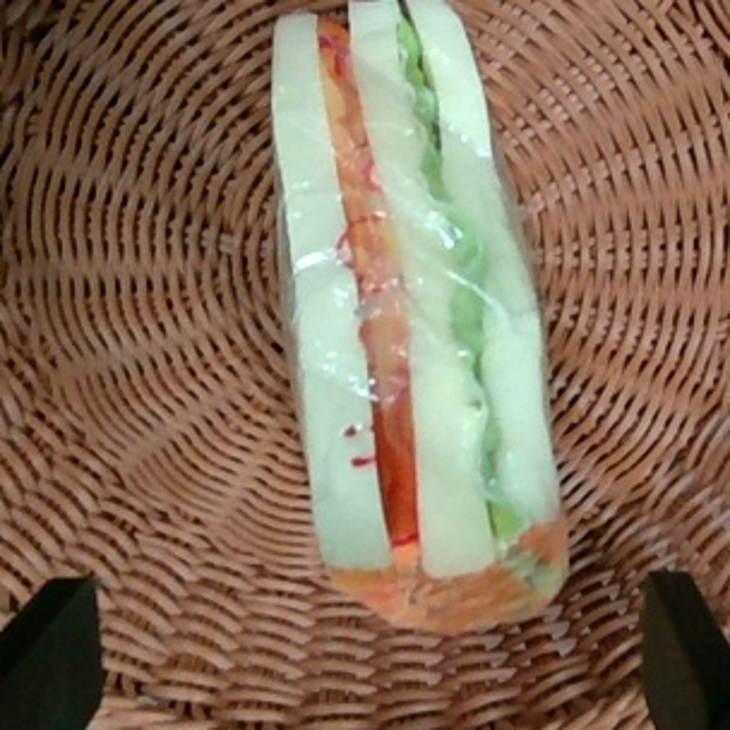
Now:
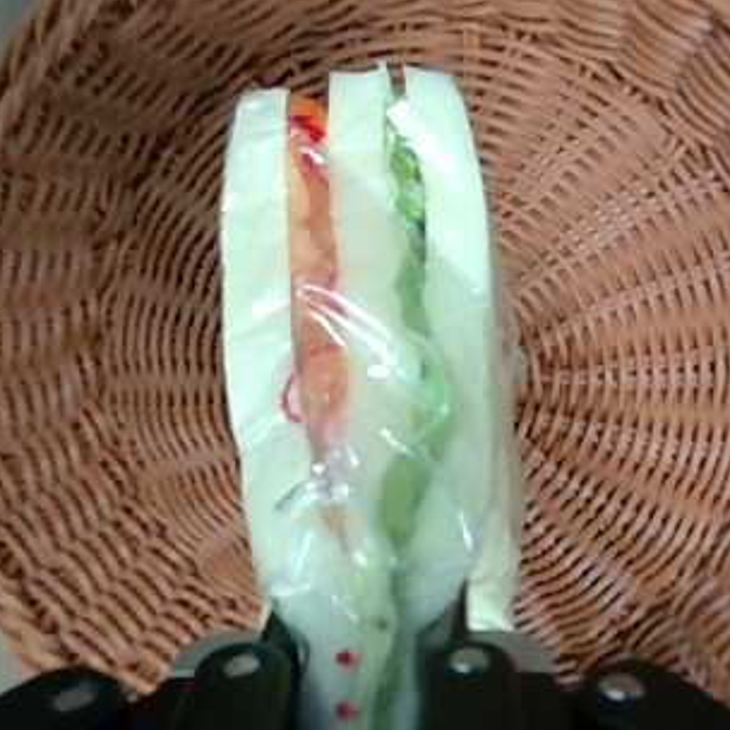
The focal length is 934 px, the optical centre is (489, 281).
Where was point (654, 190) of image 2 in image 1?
[637, 47]
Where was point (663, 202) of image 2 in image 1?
[647, 61]
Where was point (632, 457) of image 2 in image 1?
[609, 343]
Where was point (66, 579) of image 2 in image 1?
out of view
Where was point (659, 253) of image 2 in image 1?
[641, 118]
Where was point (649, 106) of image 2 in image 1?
out of view
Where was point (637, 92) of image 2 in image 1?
out of view
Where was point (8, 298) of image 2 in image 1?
out of view
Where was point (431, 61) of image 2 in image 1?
out of view
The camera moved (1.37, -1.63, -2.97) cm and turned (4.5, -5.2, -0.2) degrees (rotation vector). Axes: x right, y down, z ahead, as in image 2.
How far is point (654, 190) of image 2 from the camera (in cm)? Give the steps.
In image 1: (637, 47)
Lens distortion: small
With the camera's turn undone = (637, 47) rotated by (-4.5, 5.2, 0.2) degrees = (723, 121)
Parallax in x = 723 - 654 = 69 px
Pixels from centre = 723 - 489 = 234 px
Depth = (focal length · move right - pixels from centre · move ahead) / parallax = (934 · 1.37 - 234 · (-2.97)) / 69 = (1279.58 - (-694.98)) / 69 = 1974.56 / 69 = 28.6 cm
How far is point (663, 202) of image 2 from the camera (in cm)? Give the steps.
In image 1: (647, 61)
Lens distortion: small
With the camera's turn undone = (647, 61) rotated by (-4.5, 5.2, 0.2) degrees = (733, 134)
Parallax in x = 733 - 663 = 70 px
Pixels from centre = 733 - 489 = 244 px
Depth = (focal length · move right - pixels from centre · move ahead) / parallax = (934 · 1.37 - 244 · (-2.97)) / 70 = (1279.58 - (-724.68)) / 70 = 2004.26 / 70 = 28.6 cm
